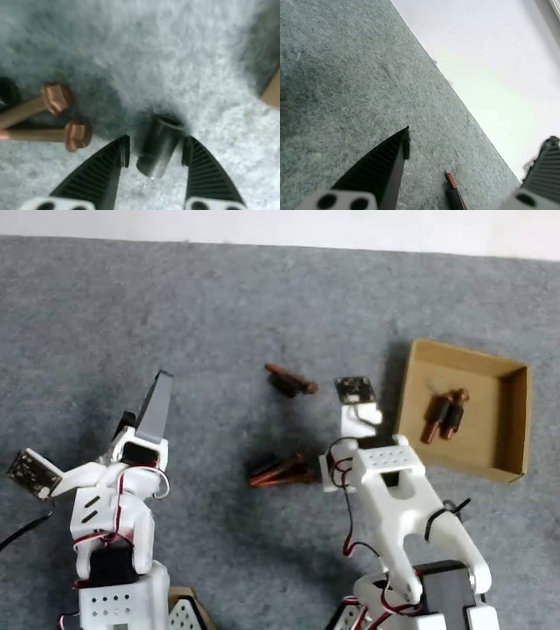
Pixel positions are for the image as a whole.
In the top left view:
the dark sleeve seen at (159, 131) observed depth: 0.107 m.
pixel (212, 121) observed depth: 0.116 m.
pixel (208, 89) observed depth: 0.111 m.
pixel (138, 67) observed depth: 0.109 m.
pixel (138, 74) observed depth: 0.110 m.
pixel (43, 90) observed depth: 0.105 m.
